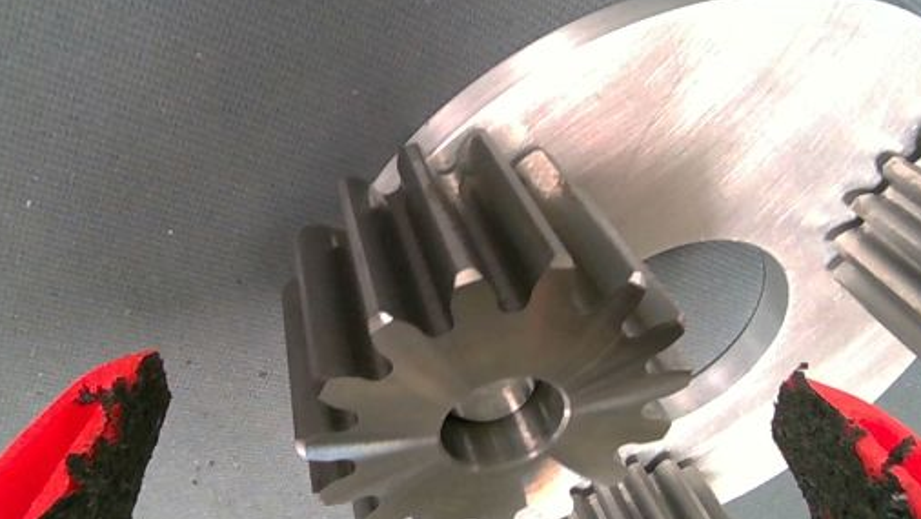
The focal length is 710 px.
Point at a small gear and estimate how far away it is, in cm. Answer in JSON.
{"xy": [479, 330], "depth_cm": 7.6}
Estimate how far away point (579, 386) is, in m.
0.08
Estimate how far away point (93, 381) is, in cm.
8.3
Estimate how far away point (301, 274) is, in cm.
9.1
